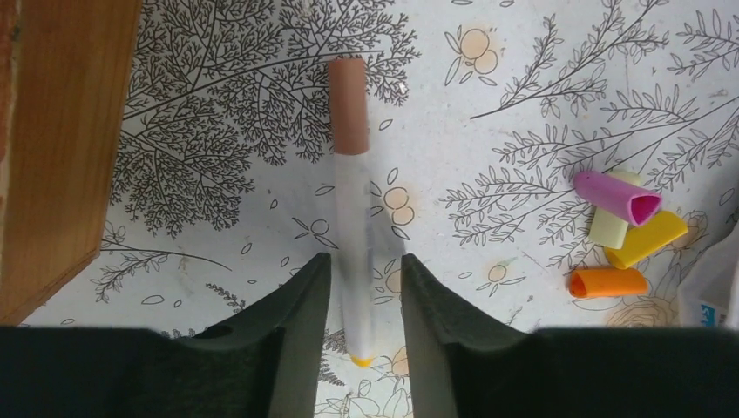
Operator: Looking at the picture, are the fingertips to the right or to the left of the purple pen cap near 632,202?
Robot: Left.
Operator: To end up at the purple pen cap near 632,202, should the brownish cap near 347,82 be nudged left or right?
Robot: Right.
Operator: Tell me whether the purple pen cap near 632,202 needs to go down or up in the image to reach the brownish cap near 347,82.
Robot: Up.
